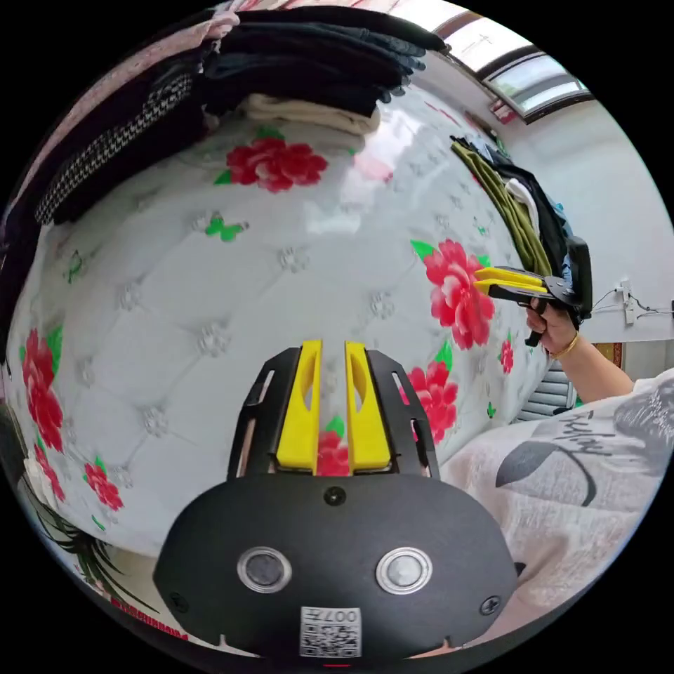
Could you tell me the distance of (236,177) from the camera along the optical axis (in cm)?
18.3

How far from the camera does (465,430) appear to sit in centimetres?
27.4

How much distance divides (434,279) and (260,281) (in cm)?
23.5

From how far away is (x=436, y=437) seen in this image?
251mm

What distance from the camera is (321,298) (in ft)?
0.69

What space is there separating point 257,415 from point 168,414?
0.531ft

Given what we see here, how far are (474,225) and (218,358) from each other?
0.53 meters

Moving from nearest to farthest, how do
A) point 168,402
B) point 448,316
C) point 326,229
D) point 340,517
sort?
point 340,517
point 168,402
point 326,229
point 448,316

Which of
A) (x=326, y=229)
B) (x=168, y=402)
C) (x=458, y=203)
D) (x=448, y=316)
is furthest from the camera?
(x=458, y=203)

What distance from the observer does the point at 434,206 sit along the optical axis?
0.965 feet

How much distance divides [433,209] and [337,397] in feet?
1.18

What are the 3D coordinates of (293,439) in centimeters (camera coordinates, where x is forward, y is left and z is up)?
(6.7, 1.7, -3.6)

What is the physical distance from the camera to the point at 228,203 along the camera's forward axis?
180mm

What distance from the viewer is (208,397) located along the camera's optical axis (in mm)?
164

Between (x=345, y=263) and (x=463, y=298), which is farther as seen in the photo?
(x=463, y=298)

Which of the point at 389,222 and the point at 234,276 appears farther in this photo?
the point at 389,222

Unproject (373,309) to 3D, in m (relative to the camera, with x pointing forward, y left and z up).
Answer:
(0.227, -0.040, 0.037)

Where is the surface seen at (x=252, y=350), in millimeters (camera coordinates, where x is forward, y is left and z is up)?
(183, 85, -8)

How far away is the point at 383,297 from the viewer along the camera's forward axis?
0.765ft

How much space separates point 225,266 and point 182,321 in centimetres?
7.1

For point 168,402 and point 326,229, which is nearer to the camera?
point 168,402

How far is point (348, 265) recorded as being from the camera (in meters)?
0.22

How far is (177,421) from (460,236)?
1.678 feet
